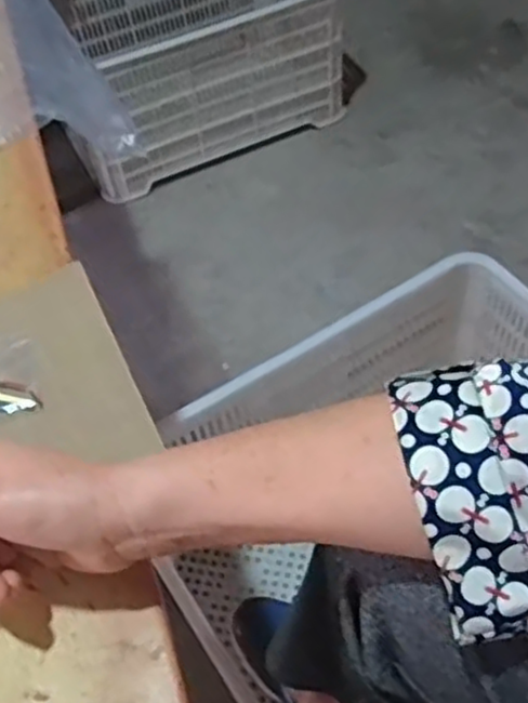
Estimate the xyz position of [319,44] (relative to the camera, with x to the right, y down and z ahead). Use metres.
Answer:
(0.113, -0.621, 1.602)

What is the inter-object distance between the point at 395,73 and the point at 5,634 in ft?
5.503

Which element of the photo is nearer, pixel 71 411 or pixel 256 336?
pixel 71 411

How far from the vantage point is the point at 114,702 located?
0.386 metres

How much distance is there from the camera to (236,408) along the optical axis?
41.00 inches

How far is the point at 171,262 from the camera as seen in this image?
5.135ft

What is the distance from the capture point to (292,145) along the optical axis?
1637 mm

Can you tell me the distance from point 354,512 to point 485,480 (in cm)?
6.0

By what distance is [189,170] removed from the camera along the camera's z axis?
171.5 centimetres

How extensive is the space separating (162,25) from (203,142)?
32.6cm

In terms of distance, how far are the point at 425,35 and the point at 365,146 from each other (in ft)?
1.219

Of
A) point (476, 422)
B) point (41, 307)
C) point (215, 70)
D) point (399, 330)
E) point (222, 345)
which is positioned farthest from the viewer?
point (215, 70)

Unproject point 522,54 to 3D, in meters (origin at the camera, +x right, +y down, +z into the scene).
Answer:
(0.592, -0.680, 1.807)

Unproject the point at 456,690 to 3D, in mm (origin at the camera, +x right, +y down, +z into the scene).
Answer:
(99, 175, 389)

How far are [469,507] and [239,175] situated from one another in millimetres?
1391

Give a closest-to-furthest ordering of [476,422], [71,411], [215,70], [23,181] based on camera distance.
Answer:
[476,422] < [71,411] < [23,181] < [215,70]

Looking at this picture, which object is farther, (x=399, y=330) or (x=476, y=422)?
(x=399, y=330)

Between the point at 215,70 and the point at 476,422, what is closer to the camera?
the point at 476,422

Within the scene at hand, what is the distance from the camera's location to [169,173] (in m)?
1.704

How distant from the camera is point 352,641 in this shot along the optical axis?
1.366 ft

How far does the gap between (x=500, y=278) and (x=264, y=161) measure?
70.4 cm

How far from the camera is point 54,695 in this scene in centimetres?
39.3

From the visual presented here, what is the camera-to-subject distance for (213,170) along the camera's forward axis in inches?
67.38
